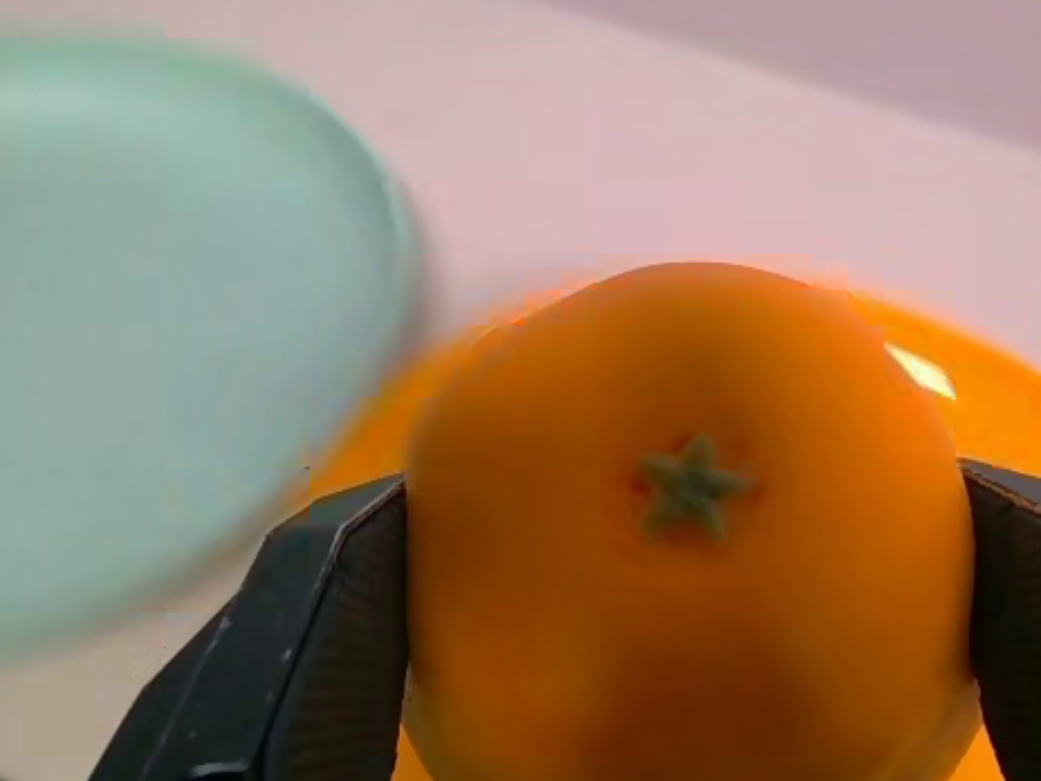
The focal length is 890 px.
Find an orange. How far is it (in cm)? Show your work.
Location: (689, 517)
Opposite edges: (411, 581), (970, 581)
Size in pixels = 970 − 411 = 559 px
Actual size ≈ 5.6 cm
Distance = focal length × actual size / size in pixels = 890 × 5.6 / 559 = 8.9 cm
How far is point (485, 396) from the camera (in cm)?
9.3
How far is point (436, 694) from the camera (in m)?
0.087
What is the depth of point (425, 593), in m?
0.089
